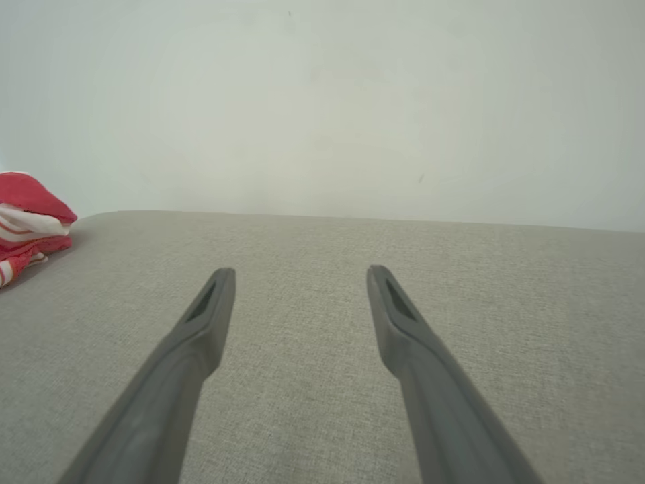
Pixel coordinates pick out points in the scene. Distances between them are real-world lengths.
[request] How much distance lies between point 120,44 and point 70,72, point to point? No need to be exact.
[reply] Approximately 17 cm.
[request] Is point 285,65 at a shallower depth than point 120,44?
[reply] Yes.
[request] For point 394,126 and point 458,306, which is farther from the camera?
[reply] Point 394,126.
[request] Ranking point 70,72 and point 611,181 by distance from the camera, which comes out farther?
[reply] Point 70,72.
[request] I want to know how far point 422,189 is from the camera. No need to be exact.
[reply] Approximately 54 cm.
[request] Straight-line distance, point 394,126 to point 422,189? No need to be exact.
[reply] Approximately 11 cm.
[request] Distance of point 458,306 relative to point 285,65? No need to be exact.
[reply] Approximately 46 cm.
